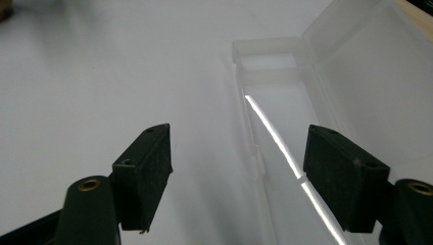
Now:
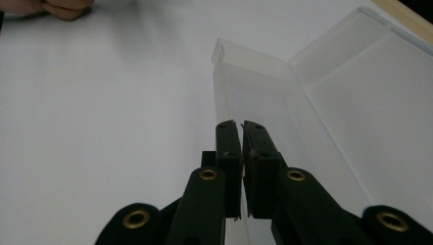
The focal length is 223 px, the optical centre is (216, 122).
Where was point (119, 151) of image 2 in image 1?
[47, 156]
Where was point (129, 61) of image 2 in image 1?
[55, 64]
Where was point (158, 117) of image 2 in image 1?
[87, 117]
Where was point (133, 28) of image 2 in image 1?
[59, 28]
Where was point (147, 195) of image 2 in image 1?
hidden
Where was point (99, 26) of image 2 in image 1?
[21, 30]
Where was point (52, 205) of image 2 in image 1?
out of view
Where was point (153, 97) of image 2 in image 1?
[81, 97]
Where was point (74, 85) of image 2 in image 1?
out of view
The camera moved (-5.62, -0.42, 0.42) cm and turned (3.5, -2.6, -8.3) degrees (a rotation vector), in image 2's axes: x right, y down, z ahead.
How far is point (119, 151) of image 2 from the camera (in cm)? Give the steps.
In image 1: (47, 156)
Lens distortion: small
With the camera's turn undone = (47, 156) rotated by (-3.5, 2.6, 8.3) degrees = (57, 145)
Disparity in x = 57 - 119 = -62 px
Pixels from centre = 57 - 216 = -159 px
Depth = (focal length * move right - pixels from centre * move ahead) / disparity = (223 * (-5.62) - (-159) * 0.42) / (-62) = (-1253.26 - (-66.78)) / (-62) = -1186.48 / (-62) = 19.1 cm
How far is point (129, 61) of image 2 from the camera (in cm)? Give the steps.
In image 1: (55, 64)
Lens distortion: small
With the camera's turn undone = (55, 64) rotated by (-3.5, 2.6, 8.3) degrees = (81, 59)
Disparity in x = 81 - 129 = -48 px
Pixels from centre = 81 - 216 = -135 px
Depth = (focal length * move right - pixels from centre * move ahead) / disparity = (223 * (-5.62) - (-135) * 0.42) / (-48) = (-1253.26 - (-56.7)) / (-48) = -1196.56 / (-48) = 24.9 cm
